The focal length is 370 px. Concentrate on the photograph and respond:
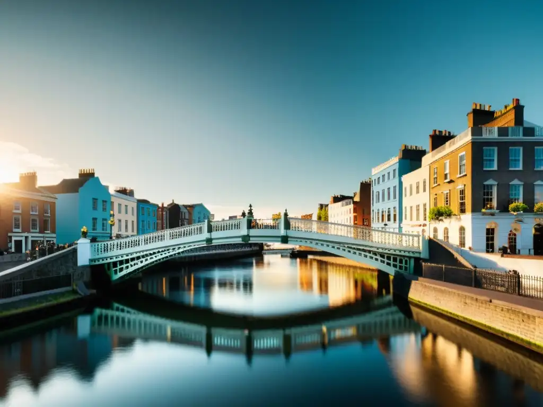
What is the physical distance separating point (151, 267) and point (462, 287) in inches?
1417

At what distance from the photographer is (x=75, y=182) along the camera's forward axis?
43625mm

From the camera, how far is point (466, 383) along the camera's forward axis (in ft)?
39.2

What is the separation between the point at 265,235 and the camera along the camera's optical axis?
82.3 ft

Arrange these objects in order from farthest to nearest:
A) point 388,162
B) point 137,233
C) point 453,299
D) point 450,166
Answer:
1. point 137,233
2. point 388,162
3. point 450,166
4. point 453,299

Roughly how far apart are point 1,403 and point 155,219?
52096 millimetres

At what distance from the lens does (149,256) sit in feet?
90.6

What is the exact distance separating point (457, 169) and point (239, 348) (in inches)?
804

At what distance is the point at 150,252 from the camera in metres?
27.0

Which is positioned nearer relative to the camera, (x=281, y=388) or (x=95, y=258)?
(x=281, y=388)

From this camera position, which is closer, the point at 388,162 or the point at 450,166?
the point at 450,166

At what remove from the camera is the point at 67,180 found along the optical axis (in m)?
44.5

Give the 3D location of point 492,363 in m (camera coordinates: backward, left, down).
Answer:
(-13.22, -7.80, 5.65)

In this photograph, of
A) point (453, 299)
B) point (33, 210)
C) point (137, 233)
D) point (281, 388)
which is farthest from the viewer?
point (137, 233)

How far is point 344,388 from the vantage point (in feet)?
40.1

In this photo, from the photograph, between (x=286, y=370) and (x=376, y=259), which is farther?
(x=376, y=259)

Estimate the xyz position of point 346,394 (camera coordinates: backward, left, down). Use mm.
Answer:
(-11758, -2341, 5990)

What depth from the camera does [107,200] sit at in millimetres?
46625

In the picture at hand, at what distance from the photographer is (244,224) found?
24922mm

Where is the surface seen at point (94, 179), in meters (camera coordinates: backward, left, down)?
(-43.91, 20.81, -2.77)

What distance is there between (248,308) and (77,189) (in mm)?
27744

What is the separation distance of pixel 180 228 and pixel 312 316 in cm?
1073

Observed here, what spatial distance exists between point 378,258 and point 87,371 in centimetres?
1910
